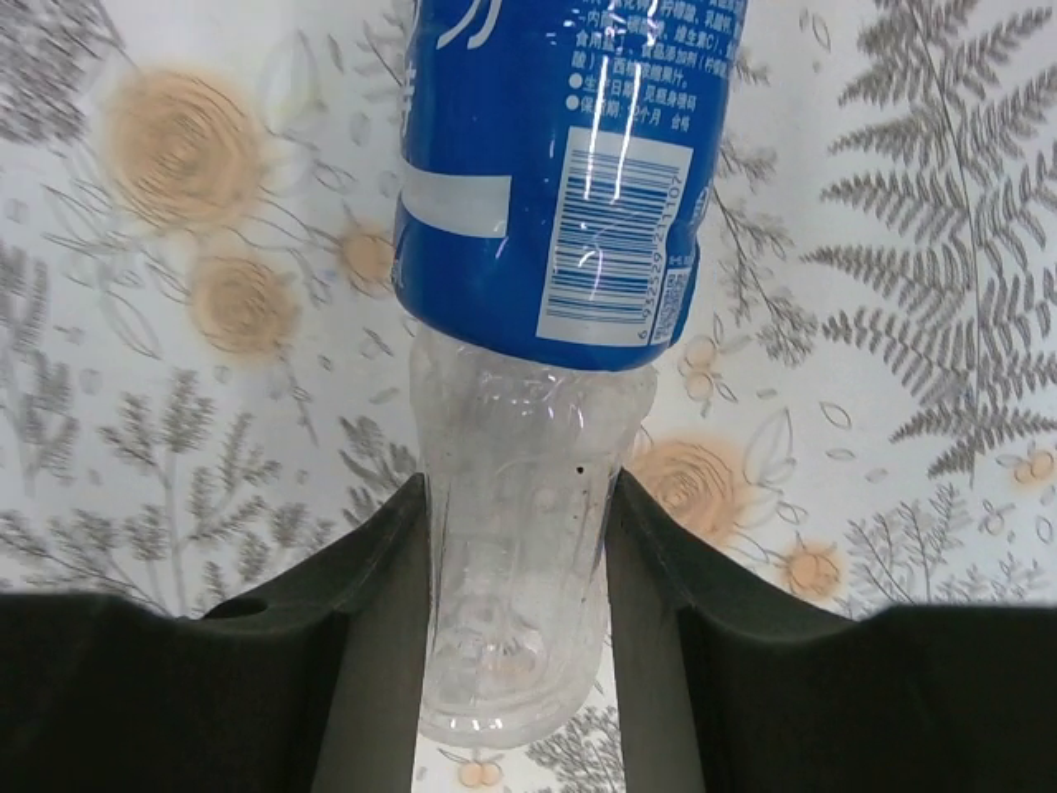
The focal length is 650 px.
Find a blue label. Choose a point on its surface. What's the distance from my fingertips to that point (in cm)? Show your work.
Where the fingertips would meet: pixel (523, 487), depth ≈ 14.9 cm
Blue label: pixel (564, 119), depth ≈ 9.6 cm
Ahead = object depth - fingertip depth = 9.6 - 14.9 = -5.3 cm
Right of the fingertips ≈ 0.7 cm
Down from the fingertips ≈ -6.1 cm
Distance = sqrt(ahead^2 + right^2 + down^2) = sqrt((-5.3)^2 + 0.7^2 + (-6.1)^2) = 8.1 cm
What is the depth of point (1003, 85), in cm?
18.1
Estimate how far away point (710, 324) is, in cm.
19.3
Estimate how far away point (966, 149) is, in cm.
18.5
